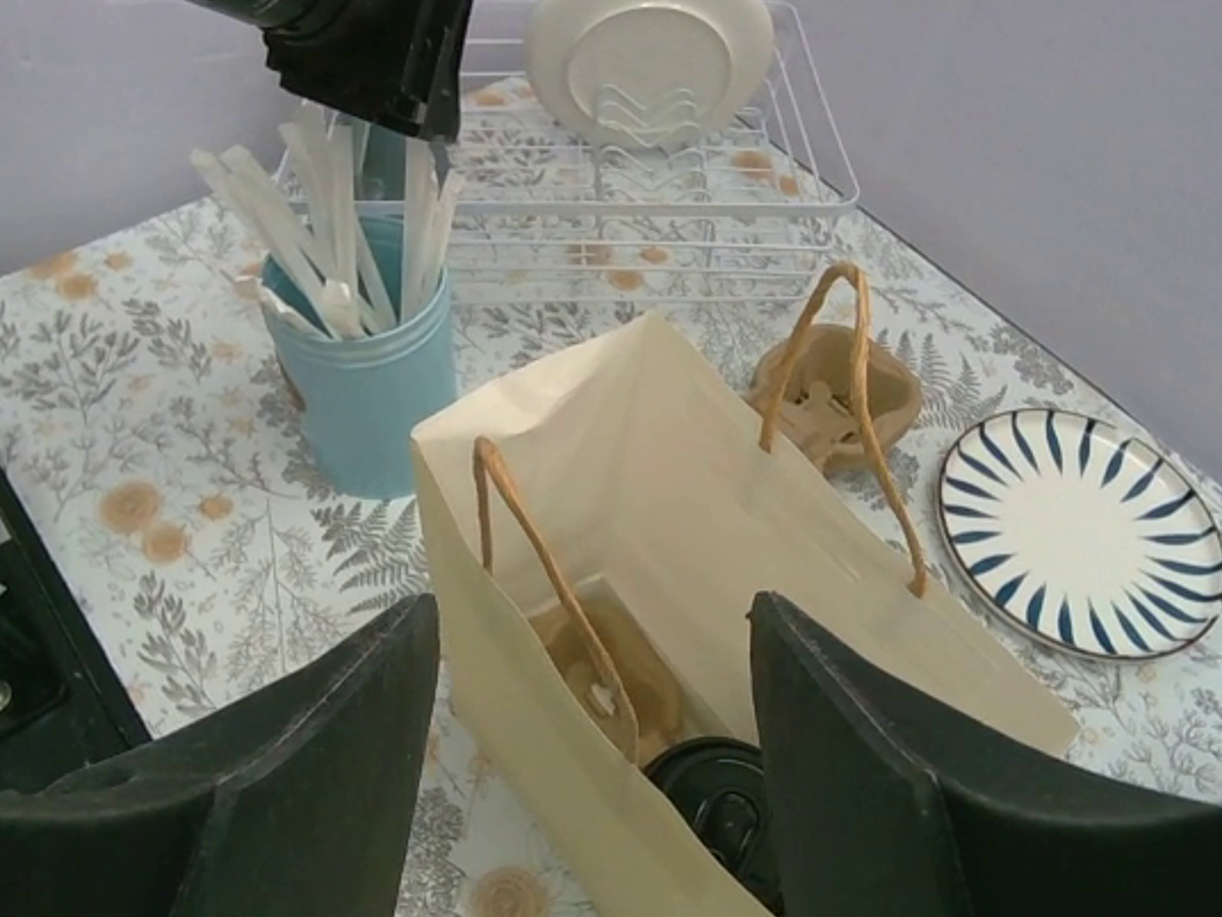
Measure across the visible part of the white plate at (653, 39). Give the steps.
Actual size ≈ 19.8 cm
Edges: (526, 52), (774, 37)
Apparent size = √((774 − 526)² + (52 − 37)²) = 248 px
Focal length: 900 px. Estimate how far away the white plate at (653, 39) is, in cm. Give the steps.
Distance from the camera = focal length × actual size / apparent size = 900 × 19.8 / 248 = 71.9 cm
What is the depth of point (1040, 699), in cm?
28.2
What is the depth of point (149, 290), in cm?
70.0
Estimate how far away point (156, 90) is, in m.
0.713
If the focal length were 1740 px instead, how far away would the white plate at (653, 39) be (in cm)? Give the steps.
Distance from the camera = focal length × actual size / apparent size = 1740 × 19.8 / 248 = 138.9 cm
